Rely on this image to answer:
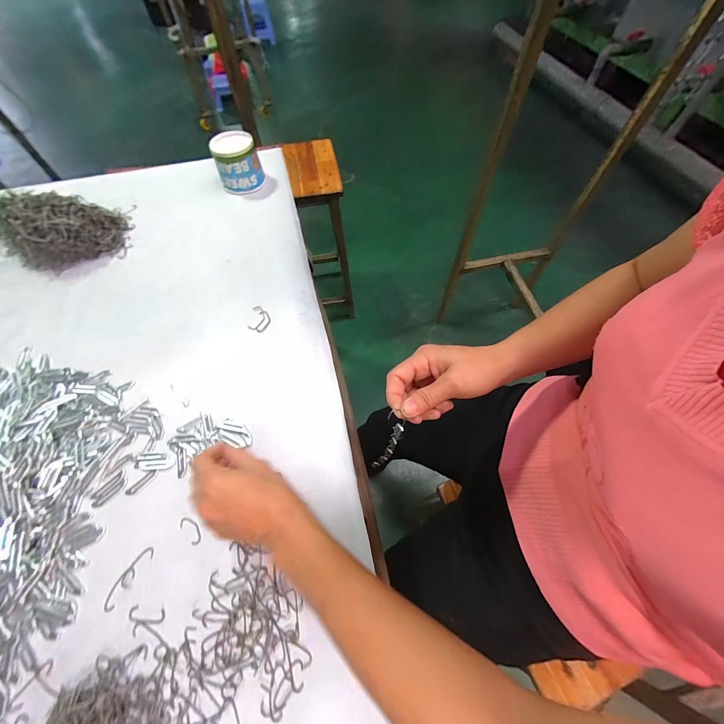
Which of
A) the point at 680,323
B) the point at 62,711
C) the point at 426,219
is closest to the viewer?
the point at 680,323

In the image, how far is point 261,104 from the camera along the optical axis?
7.044 ft

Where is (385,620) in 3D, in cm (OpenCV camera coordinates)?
(1.6, 17.8, 21.2)

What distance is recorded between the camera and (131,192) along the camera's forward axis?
0.605m

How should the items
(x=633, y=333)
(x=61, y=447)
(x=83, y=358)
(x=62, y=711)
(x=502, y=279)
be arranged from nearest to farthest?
(x=633, y=333) → (x=62, y=711) → (x=61, y=447) → (x=83, y=358) → (x=502, y=279)

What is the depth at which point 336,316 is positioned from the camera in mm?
1386

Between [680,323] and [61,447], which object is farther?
[61,447]

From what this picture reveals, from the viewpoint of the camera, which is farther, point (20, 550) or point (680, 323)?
point (20, 550)

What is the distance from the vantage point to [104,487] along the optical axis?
1.165 ft

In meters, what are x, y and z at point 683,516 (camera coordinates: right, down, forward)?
(0.163, 0.079, 0.156)

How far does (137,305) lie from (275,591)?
45.6cm

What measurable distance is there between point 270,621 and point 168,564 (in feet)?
0.402

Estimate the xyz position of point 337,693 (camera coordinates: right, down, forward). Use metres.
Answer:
(-0.021, 0.294, 0.272)

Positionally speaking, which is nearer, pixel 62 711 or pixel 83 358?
pixel 62 711

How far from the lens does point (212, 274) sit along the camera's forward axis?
519mm

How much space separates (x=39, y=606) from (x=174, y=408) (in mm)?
217

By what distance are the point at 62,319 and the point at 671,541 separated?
0.720 meters

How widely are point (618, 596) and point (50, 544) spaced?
1.791 ft

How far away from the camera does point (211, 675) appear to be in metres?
0.278

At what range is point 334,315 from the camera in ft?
4.541

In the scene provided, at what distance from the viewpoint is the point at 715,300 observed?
172 millimetres

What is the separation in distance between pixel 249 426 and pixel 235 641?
209 millimetres

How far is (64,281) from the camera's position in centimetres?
51.3
